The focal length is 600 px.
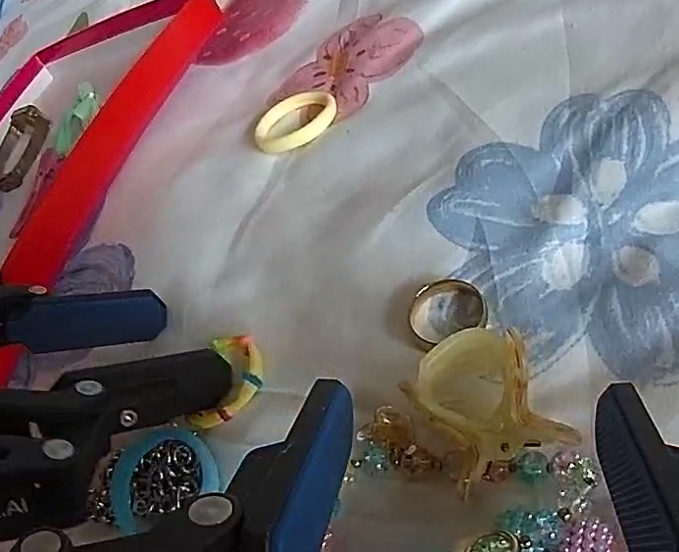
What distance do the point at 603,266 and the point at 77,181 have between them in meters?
0.234

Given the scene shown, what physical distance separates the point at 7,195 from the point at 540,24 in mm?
336

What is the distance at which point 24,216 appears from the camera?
1.015 ft

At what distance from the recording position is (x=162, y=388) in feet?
0.531

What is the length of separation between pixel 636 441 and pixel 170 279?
0.611 ft

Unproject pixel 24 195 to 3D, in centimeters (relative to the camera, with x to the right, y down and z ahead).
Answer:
(-20.0, -4.5, 33.9)

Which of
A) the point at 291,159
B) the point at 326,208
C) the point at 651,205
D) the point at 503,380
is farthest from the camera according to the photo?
the point at 291,159

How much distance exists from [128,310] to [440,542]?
5.28 inches

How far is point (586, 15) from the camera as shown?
0.215 m

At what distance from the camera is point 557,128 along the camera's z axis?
0.629ft

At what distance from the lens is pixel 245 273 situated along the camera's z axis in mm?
219

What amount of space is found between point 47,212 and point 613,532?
0.254 metres

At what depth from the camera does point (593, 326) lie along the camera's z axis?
149 mm

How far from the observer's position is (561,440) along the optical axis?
0.415ft

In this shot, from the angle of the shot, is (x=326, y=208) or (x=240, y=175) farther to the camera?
(x=240, y=175)

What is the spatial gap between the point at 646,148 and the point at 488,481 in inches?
4.52

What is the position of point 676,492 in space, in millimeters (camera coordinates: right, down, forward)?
(48, 33, 75)

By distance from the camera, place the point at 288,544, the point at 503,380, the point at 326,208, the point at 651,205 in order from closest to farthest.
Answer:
1. the point at 288,544
2. the point at 503,380
3. the point at 651,205
4. the point at 326,208

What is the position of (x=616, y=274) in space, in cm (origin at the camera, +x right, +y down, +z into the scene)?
(7.6, 0.0, 15.4)

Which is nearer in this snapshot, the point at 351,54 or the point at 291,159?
the point at 291,159

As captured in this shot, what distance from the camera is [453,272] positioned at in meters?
0.180

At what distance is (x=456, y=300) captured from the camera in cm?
17.4

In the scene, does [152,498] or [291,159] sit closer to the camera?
[152,498]
